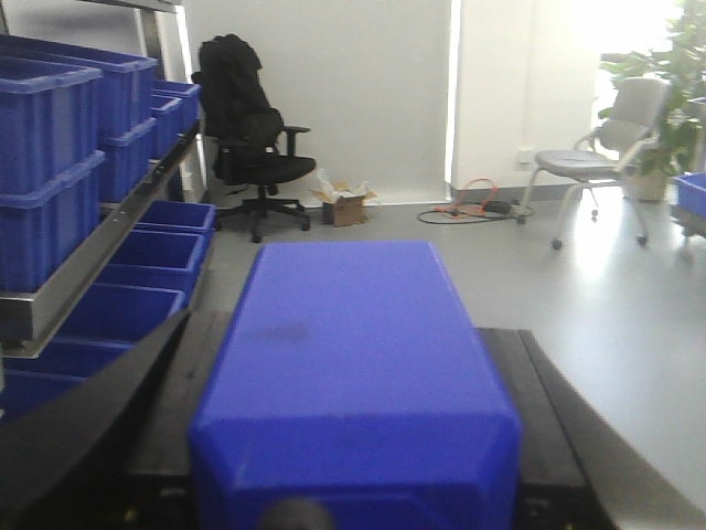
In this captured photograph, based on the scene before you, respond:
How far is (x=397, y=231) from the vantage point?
129.01 inches

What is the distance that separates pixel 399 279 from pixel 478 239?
3.124 m

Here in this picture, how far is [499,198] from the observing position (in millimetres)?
3700

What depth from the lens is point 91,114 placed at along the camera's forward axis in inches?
39.33

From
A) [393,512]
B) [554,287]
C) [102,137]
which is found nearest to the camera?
[393,512]

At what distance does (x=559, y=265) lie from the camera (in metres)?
2.763

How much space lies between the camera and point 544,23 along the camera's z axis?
134.74 inches

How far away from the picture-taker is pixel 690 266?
8.826 feet

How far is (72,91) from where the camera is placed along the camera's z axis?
886mm

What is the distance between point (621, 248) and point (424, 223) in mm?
1092

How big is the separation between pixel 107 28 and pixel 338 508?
2631 mm

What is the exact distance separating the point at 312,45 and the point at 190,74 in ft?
2.546

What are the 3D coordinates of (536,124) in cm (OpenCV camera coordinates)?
(129.8, -76.6, 360.0)

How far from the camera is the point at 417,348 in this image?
85 mm

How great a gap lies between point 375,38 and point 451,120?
72.6 cm

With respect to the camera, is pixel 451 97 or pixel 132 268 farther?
pixel 451 97

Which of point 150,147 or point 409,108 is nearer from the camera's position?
point 150,147

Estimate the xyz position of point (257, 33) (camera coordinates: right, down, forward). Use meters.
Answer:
(-0.502, -1.281, 3.392)

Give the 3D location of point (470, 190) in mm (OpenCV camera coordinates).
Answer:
(890, -341, 3692)

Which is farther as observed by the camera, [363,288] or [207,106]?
[207,106]

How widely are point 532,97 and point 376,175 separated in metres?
1.113

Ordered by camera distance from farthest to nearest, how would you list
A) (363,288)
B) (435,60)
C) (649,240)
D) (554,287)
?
(435,60), (649,240), (554,287), (363,288)

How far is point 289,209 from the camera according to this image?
334.6 cm
